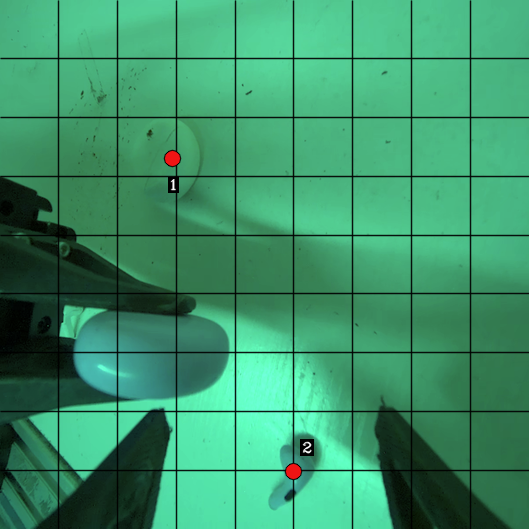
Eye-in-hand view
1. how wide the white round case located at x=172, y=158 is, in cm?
Roughly 4.0 cm.
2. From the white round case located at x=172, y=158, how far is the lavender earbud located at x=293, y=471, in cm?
Roughly 16.3 cm.
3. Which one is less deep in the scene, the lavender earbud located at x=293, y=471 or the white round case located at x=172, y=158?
The lavender earbud.
